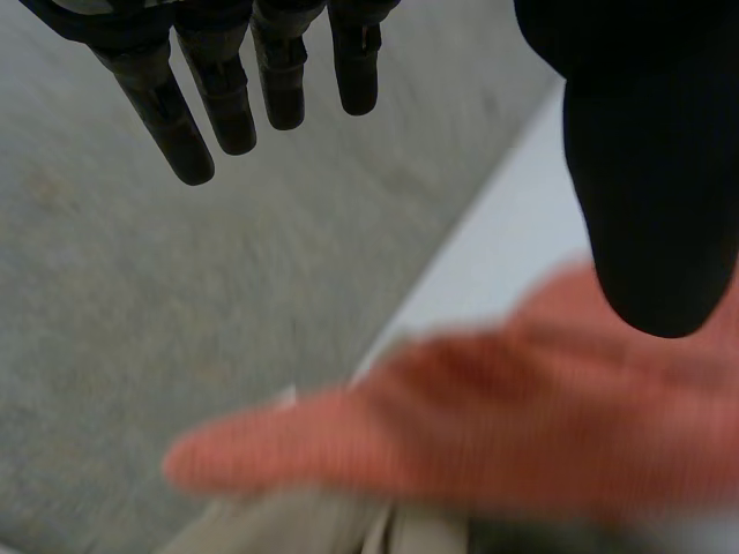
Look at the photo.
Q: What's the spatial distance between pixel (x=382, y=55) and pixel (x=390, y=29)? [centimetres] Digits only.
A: 3.9
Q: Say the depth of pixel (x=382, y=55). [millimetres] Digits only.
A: 598
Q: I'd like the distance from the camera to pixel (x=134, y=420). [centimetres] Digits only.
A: 51.5
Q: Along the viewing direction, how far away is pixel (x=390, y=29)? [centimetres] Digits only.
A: 60.0
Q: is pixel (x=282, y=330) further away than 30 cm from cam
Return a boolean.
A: True
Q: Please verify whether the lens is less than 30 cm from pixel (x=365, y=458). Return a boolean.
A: True
